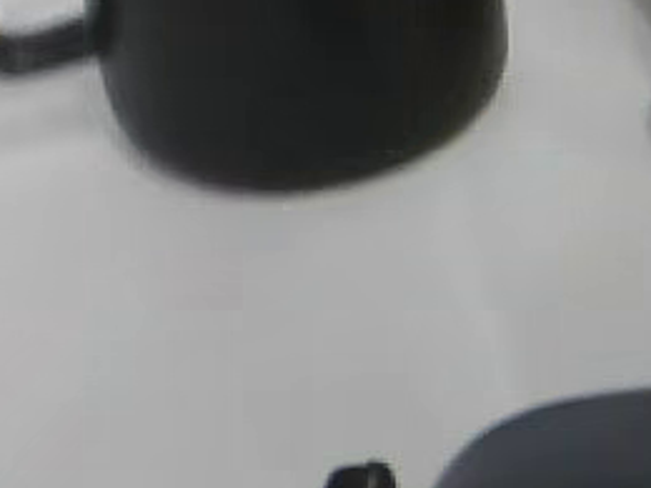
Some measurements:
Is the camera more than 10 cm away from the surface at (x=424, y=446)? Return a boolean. true
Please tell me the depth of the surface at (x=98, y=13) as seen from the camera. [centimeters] Around 25.1 cm.
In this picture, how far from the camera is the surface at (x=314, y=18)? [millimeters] 229 mm or so.
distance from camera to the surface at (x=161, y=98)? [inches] Roughly 9.8 in.
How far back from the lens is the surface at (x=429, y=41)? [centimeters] Estimated at 24.1 cm.
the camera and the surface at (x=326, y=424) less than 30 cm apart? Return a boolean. true
